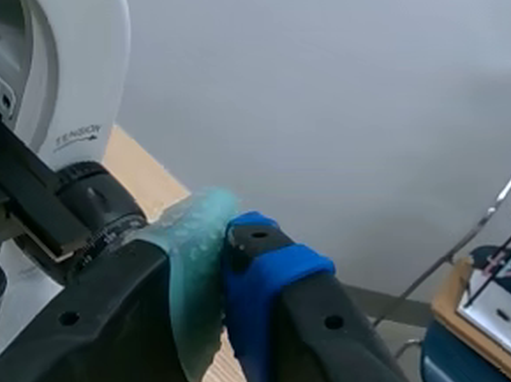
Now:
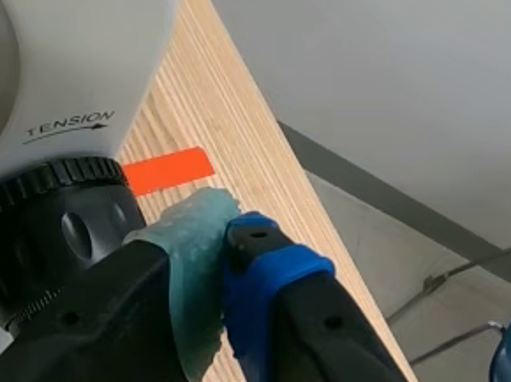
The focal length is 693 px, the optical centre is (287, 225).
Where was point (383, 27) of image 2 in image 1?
[239, 131]
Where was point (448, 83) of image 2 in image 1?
[307, 163]
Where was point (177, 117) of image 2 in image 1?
hidden
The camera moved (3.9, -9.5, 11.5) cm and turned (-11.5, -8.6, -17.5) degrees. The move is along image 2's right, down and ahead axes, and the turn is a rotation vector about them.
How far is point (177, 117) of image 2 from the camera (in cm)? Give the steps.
In image 1: hidden, so can't triangulate
Depth ≈ 43.0 cm
